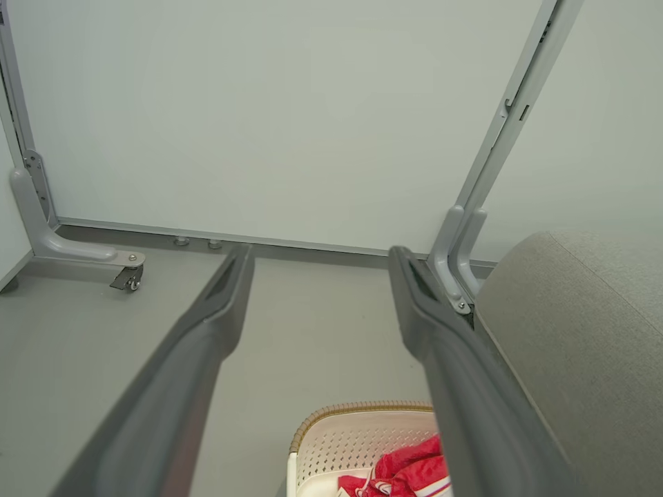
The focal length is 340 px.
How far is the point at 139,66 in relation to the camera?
0.59m

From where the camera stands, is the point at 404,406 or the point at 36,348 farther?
the point at 36,348

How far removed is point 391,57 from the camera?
65.1 centimetres

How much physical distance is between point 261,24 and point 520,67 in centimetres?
53.1

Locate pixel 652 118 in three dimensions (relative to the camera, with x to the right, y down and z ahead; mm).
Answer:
(766, -310, 802)

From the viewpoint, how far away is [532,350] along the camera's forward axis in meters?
0.58

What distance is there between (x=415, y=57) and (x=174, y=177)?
1.837 ft

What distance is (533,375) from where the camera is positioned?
57.7 cm

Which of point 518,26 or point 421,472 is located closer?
point 421,472

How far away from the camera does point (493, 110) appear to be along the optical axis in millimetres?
744

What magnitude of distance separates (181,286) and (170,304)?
0.198 ft

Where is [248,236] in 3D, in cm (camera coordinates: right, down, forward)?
(-20.5, -3.1, 83.9)

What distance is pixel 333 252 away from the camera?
3.291 ft

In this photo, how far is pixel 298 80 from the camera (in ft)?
2.13

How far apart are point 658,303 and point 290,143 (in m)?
0.66

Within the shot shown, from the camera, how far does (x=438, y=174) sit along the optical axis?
0.82 m

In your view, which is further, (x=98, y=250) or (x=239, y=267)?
(x=98, y=250)

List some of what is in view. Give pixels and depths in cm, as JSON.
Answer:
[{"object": "basket", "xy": [353, 431], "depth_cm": 48.0}, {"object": "clothing", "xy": [407, 473], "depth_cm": 45.1}, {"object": "seat", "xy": [628, 358], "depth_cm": 44.9}]
